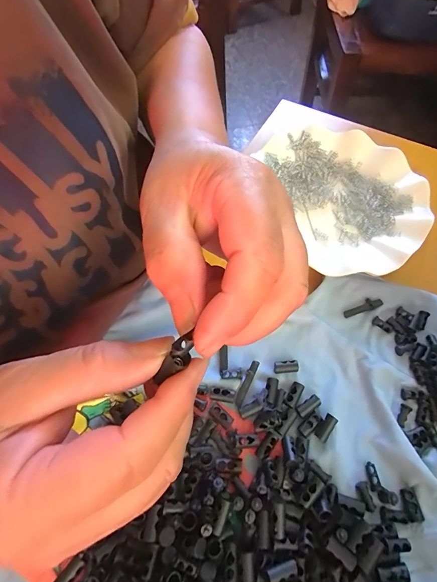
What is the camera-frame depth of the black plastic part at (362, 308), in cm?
28.3
